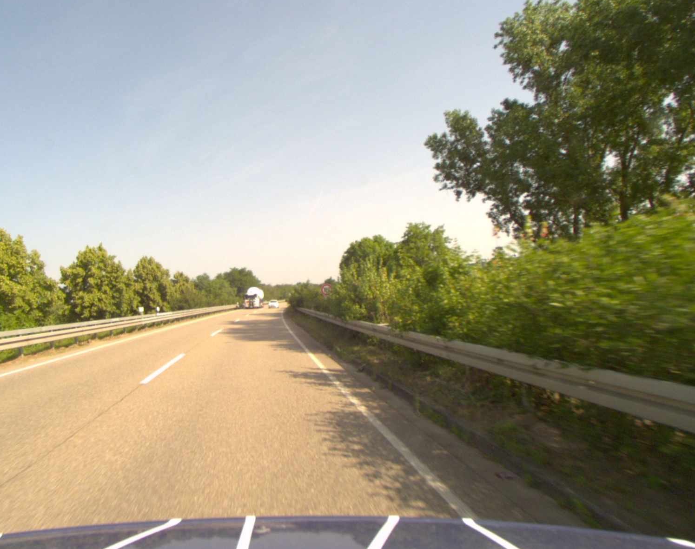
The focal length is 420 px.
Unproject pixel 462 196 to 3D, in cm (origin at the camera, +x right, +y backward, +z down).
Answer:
(874, -3879, -632)

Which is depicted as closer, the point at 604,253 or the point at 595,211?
the point at 604,253

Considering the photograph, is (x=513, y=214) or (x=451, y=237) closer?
(x=513, y=214)

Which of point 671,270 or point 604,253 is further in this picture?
point 604,253

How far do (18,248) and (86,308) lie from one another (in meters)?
12.6

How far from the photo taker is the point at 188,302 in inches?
1848

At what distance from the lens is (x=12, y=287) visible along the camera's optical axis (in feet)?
75.9

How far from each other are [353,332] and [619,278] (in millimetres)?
8829

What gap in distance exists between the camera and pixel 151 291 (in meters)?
53.1

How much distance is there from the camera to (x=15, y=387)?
7.26 m

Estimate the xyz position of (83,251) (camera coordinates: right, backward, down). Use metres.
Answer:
(-28.13, -40.16, -2.67)

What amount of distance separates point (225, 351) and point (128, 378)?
4770 millimetres

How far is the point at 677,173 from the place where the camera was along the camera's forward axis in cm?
2930

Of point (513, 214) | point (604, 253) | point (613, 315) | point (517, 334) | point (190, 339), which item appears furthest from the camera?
point (513, 214)

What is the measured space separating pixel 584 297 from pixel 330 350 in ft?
30.4

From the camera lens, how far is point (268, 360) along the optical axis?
11.2 m

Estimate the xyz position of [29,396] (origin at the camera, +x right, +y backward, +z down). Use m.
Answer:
(-5.96, -6.68, 2.27)

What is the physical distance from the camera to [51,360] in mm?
11312

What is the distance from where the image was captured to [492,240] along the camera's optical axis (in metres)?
6.33

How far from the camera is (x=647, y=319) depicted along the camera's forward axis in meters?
3.14

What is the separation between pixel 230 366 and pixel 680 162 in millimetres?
35423

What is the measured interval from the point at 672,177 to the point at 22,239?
4124cm

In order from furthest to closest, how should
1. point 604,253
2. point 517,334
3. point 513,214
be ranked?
point 513,214
point 517,334
point 604,253
